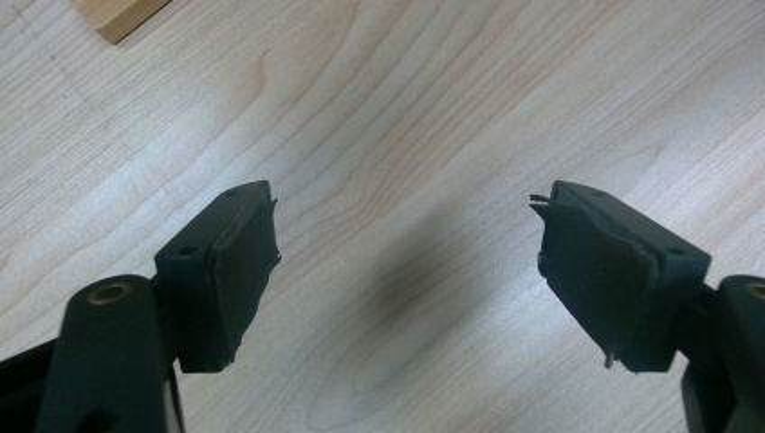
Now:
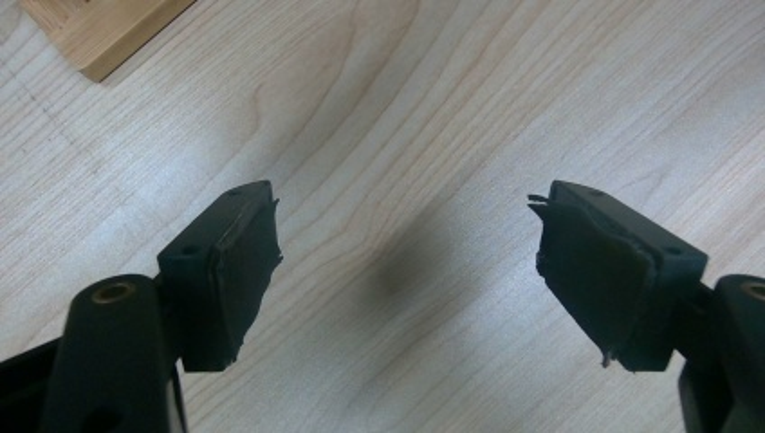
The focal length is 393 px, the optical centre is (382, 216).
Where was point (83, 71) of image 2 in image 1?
[100, 31]
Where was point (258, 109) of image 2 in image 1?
[263, 73]
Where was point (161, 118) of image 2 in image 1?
[171, 79]
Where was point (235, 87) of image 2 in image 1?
[242, 52]
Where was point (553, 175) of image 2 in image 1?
[549, 145]
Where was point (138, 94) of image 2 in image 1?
[150, 56]
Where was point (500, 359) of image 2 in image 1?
[489, 325]
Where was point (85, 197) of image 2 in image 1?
[95, 151]
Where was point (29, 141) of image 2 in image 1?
[47, 97]
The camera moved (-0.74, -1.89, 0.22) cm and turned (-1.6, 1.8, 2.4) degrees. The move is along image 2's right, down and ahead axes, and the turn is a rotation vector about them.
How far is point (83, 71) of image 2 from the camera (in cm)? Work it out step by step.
In image 1: (100, 31)
Lens distortion: small
With the camera's turn undone = (100, 31) rotated by (1.6, -1.8, -2.4) degrees = (69, 26)
Shift in y = 26 - 71 = -45 px
Pixels from centre = 26 - 216 = -190 px
Depth = (focal length · move down - pixels from centre · move ahead) / shift = (393 · (-1.89) - (-190) · 0.22) / (-45) = (-742.77 - (-41.8)) / (-45) = -700.97 / (-45) = 15.6 cm
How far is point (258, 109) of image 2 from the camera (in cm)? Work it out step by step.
In image 1: (263, 73)
Lens distortion: small
With the camera's turn undone = (263, 73) rotated by (1.6, -1.8, -2.4) degrees = (242, 64)
Shift in y = 64 - 109 = -45 px
Pixels from centre = 64 - 216 = -152 px
Depth = (focal length · move down - pixels from centre · move ahead) / shift = (393 · (-1.89) - (-152) · 0.22) / (-45) = (-742.77 - (-33.44)) / (-45) = -709.33 / (-45) = 15.8 cm
